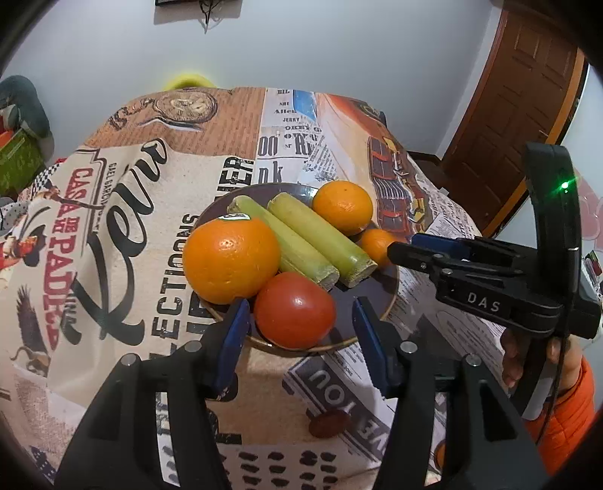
(1) How far apart are the tomato at x=295, y=309 and the plate at x=388, y=302 in real space, point to point? Answer in cm. Roughly is fine.
Solution: about 10 centimeters
(2) What distance separates the large orange at x=232, y=260 from the camera? Answer in cm. Roughly is fine.
Solution: about 13 centimeters
(3) Where along the depth axis is the plate at x=388, y=302, counting from the camera? Answer in cm. Roughly is fine.
Solution: about 18 centimeters
(4) Distance of point x=358, y=52 relative to the large orange at x=232, y=260? Answer in cm. Roughly is fine.
Solution: about 145 centimeters
(5) Please compute the straight-line distance between point x=216, y=282 and point x=334, y=160. Answer in cm. Roughly is fine.
Solution: about 28 centimeters
